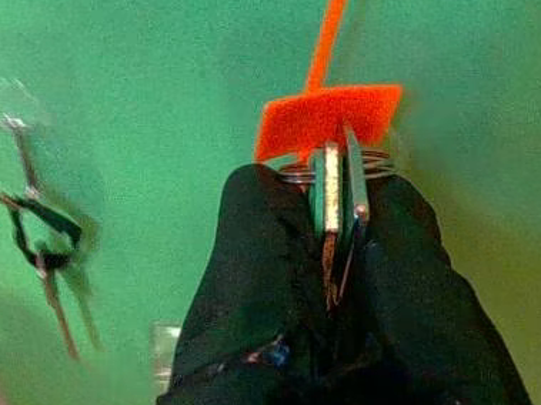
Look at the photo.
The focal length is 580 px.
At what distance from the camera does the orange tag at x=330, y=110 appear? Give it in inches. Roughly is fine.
4 inches
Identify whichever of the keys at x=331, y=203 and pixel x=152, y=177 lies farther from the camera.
pixel x=152, y=177
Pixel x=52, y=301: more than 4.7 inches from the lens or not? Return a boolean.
true
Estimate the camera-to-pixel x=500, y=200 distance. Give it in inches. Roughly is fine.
4 inches
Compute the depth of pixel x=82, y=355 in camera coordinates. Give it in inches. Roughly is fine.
9 inches
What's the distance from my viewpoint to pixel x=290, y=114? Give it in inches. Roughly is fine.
4 inches
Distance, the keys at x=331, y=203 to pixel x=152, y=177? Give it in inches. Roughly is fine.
3 inches
